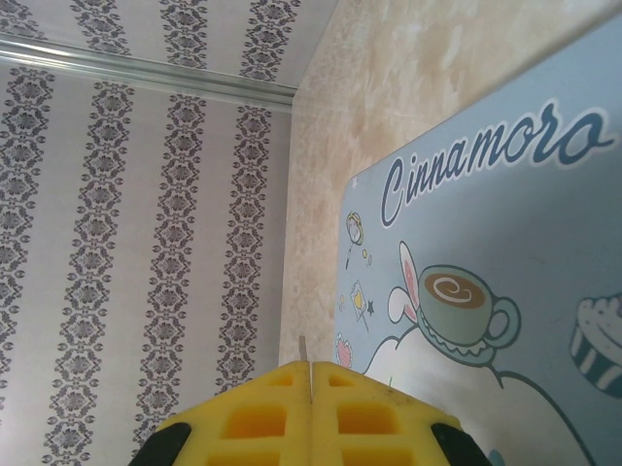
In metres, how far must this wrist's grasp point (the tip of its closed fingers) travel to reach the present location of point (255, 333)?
0.666

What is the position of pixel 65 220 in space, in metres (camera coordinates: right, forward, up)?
(-0.436, 0.672, 0.029)

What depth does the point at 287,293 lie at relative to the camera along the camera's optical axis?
2.150ft

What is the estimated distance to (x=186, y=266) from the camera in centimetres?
71.8

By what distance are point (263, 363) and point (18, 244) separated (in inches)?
18.79

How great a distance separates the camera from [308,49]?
0.661m

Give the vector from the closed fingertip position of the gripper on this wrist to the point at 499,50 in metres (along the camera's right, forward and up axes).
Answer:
(0.096, 0.102, 0.131)

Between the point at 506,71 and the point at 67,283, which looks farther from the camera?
the point at 67,283

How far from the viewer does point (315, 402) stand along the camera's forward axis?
0.071 m

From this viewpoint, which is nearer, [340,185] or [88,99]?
[340,185]

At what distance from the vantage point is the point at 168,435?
0.200 feet

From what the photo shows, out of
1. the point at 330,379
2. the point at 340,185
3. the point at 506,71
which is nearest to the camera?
the point at 330,379

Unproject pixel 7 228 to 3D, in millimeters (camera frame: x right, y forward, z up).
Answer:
(-520, 647, 15)

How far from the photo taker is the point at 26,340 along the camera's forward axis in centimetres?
63.4

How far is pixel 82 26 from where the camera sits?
0.629 meters

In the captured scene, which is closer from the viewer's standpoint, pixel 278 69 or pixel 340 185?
pixel 340 185

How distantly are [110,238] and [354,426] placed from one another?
28.35 inches

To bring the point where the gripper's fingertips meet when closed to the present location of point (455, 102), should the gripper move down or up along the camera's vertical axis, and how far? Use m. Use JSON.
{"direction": "up", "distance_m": 0.116}

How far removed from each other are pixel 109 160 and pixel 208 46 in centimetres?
27.7

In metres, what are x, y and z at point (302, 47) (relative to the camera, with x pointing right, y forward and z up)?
(-0.015, 0.657, 0.328)

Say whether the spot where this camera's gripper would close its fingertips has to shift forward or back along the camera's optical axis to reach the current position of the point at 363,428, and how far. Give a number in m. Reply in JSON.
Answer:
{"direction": "back", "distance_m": 0.020}

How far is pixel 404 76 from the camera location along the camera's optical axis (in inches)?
11.66

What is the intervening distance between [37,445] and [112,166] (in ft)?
1.599

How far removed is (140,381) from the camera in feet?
2.203

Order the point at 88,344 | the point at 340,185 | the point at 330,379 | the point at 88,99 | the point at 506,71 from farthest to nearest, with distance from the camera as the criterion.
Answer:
the point at 88,99 > the point at 88,344 > the point at 340,185 > the point at 506,71 > the point at 330,379

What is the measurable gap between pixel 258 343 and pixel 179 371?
0.149 m

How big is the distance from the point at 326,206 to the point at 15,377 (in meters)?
0.593
